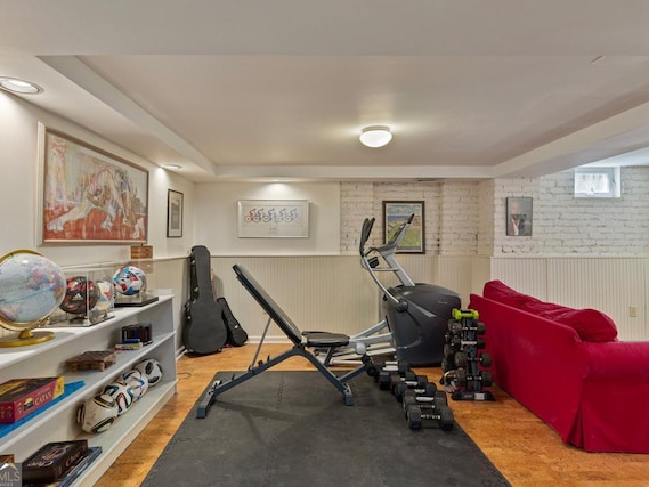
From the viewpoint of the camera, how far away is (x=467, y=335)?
3190mm

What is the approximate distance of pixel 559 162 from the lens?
374 cm

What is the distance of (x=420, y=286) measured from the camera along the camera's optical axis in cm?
410

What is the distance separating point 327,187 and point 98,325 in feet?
11.7

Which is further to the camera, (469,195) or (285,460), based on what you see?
(469,195)

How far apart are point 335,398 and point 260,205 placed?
9.26 feet

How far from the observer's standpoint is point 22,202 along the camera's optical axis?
200 cm

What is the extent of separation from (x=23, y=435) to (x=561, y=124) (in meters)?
3.94

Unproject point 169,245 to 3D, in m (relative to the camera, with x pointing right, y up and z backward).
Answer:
(-1.77, -0.02, -4.16)

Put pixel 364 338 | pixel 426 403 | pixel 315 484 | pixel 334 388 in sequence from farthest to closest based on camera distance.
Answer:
pixel 364 338 > pixel 334 388 > pixel 426 403 > pixel 315 484

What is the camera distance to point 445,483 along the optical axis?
203cm

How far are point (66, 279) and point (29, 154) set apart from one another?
0.74 meters

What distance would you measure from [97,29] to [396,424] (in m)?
2.85

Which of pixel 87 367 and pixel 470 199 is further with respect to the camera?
pixel 470 199

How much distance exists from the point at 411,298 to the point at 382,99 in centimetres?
220

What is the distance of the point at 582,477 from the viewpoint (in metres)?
2.11

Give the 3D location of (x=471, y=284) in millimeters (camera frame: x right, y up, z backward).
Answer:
(2011, -561, -5133)

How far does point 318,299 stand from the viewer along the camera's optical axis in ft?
16.5

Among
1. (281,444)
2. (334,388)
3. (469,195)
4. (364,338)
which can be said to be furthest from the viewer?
(469,195)

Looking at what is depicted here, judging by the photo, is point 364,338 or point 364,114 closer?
point 364,114

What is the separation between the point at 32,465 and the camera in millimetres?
1687

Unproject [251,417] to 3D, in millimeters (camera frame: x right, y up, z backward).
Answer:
(-550, -1310, -2764)

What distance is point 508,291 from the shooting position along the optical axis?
3615mm
